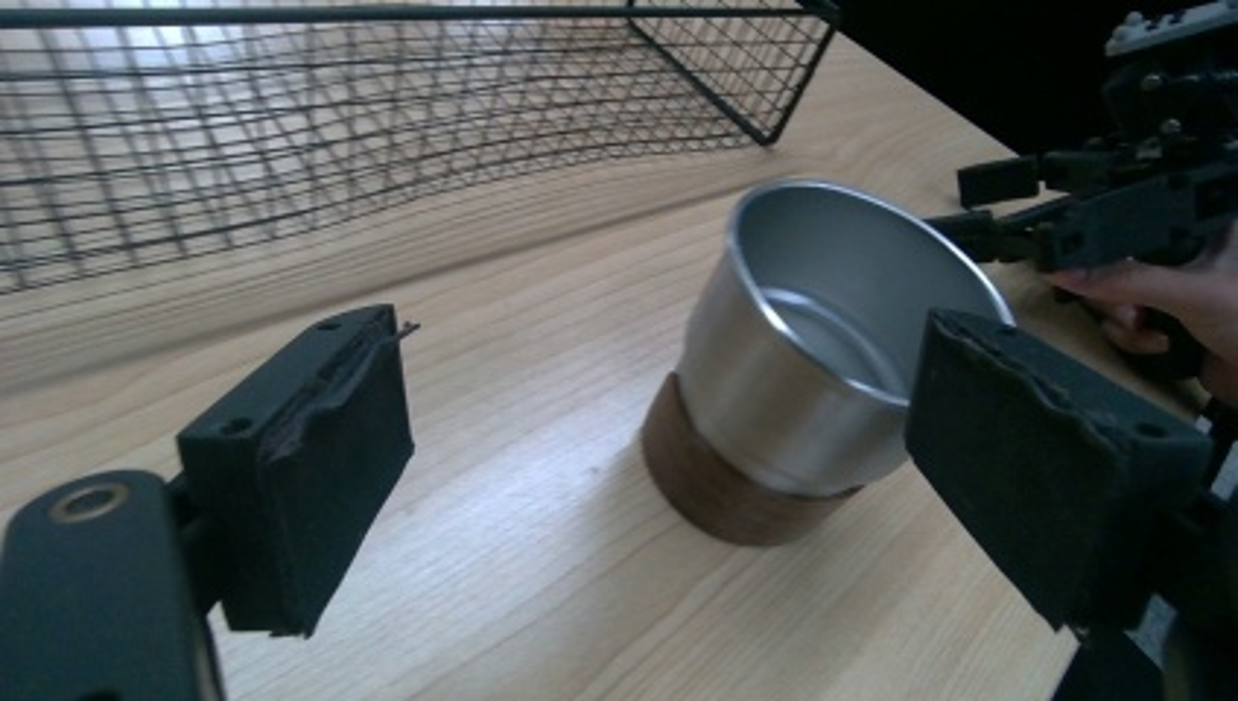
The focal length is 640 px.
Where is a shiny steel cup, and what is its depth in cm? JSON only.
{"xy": [772, 433], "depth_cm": 15.3}
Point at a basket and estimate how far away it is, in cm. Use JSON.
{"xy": [217, 127], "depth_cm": 25.0}
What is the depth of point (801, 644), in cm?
18.2
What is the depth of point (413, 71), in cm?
31.0
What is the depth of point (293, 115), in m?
0.266
